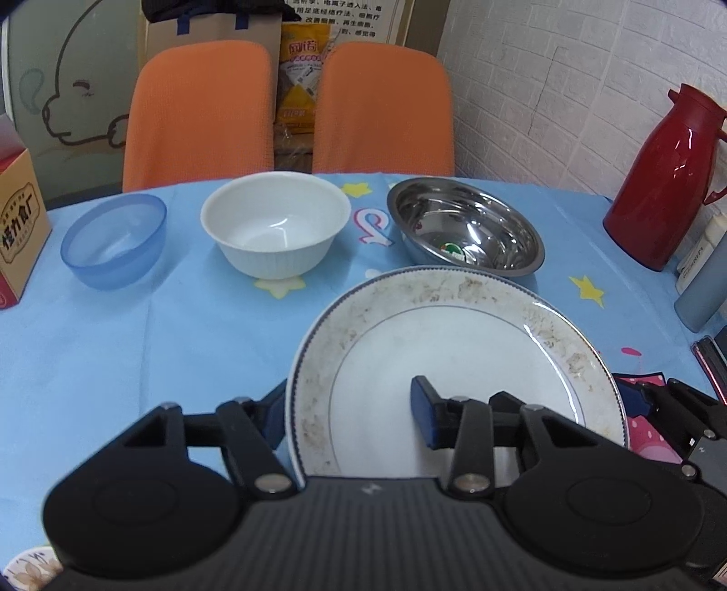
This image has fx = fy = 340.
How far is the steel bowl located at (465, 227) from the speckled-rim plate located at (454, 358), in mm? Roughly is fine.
173 mm
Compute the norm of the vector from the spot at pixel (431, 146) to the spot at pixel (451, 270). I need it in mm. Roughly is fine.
749 mm
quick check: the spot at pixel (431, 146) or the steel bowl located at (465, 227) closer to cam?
The steel bowl located at (465, 227)
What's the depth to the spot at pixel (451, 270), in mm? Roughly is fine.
196 mm
